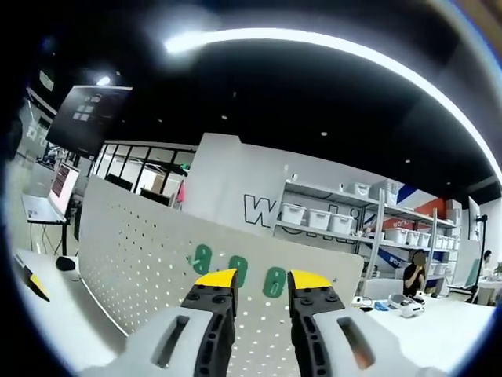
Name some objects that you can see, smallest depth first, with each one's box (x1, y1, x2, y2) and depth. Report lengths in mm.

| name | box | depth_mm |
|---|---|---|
| white storage bin | [329, 214, 354, 235] | 1984 |
| white storage bin | [307, 209, 331, 230] | 2028 |
| white storage bin | [369, 179, 399, 207] | 2050 |
| white storage bin | [281, 203, 306, 225] | 2053 |
| white storage bin | [345, 182, 370, 198] | 2139 |
| metal shelf | [285, 180, 379, 210] | 2234 |

